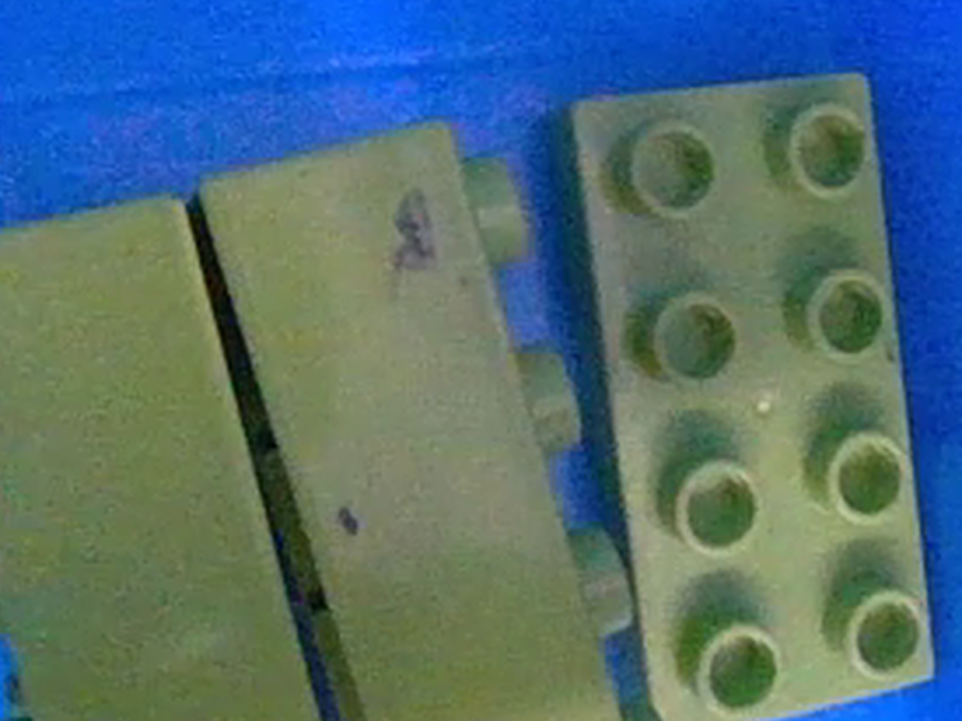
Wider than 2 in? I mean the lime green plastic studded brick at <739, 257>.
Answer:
no
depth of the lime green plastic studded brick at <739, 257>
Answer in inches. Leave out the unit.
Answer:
5.2
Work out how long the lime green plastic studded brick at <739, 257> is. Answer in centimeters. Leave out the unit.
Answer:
6.2
